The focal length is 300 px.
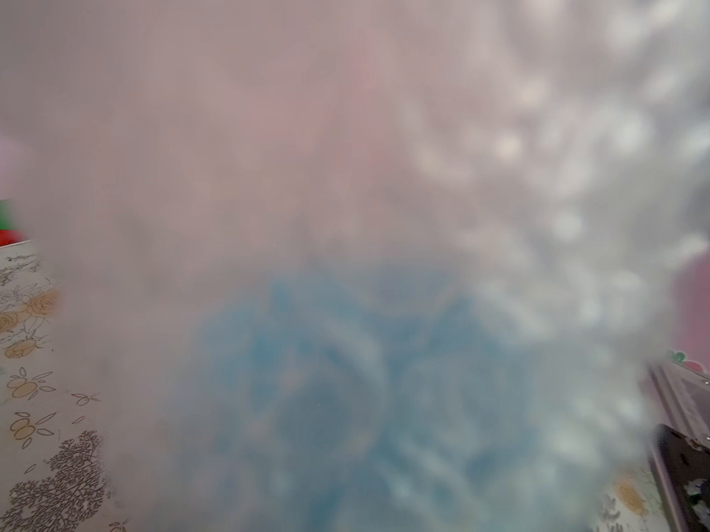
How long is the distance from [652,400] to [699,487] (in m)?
0.115

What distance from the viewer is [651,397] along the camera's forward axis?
1.197 ft

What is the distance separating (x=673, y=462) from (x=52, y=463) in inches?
21.46

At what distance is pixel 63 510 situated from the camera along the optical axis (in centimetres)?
18.5

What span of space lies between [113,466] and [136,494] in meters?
0.029

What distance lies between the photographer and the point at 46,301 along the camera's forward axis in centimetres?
30.0

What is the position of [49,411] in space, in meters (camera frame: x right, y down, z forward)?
(-0.220, 0.099, 0.226)

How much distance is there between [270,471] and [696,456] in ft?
1.518

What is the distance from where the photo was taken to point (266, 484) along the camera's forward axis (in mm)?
75

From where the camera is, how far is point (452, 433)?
8.1 cm

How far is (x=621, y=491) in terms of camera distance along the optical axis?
0.256 m

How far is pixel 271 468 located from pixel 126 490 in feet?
0.621

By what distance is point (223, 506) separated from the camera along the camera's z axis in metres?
0.097

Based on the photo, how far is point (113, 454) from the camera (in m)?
0.210

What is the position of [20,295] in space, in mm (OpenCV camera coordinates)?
(-316, 26, 301)

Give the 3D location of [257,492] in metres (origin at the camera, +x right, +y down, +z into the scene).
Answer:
(-0.022, 0.050, 0.070)

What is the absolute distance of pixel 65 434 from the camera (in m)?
0.216
